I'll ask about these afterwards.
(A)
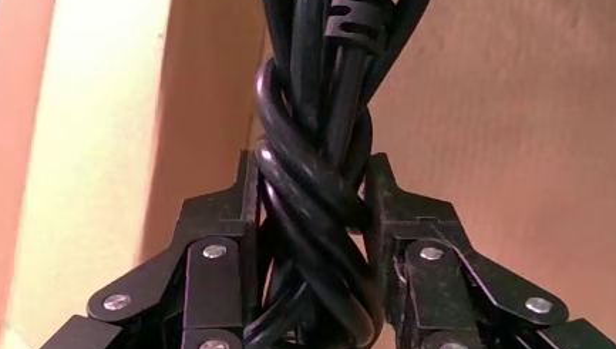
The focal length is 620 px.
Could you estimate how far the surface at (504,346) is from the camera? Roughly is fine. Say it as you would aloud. one hundred thirteen millimetres
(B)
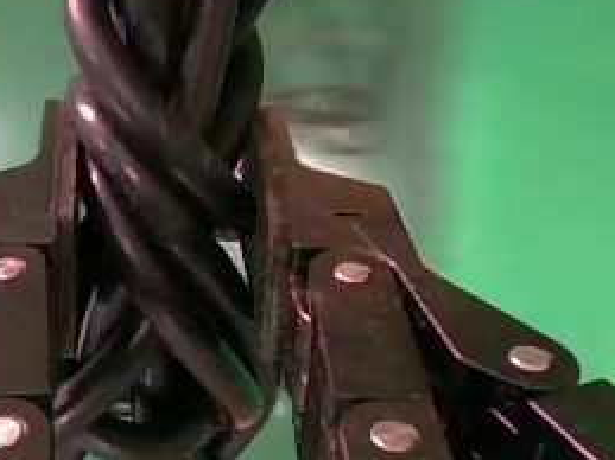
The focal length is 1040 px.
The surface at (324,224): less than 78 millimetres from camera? no
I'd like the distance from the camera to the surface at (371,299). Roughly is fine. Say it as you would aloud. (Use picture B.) one hundred twenty millimetres
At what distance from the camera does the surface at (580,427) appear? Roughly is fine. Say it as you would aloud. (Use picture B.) one hundred eight millimetres
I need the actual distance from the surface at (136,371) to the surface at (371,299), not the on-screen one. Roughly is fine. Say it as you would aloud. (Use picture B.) forty-three millimetres
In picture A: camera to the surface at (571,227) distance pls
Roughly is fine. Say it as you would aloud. two hundred eighteen millimetres
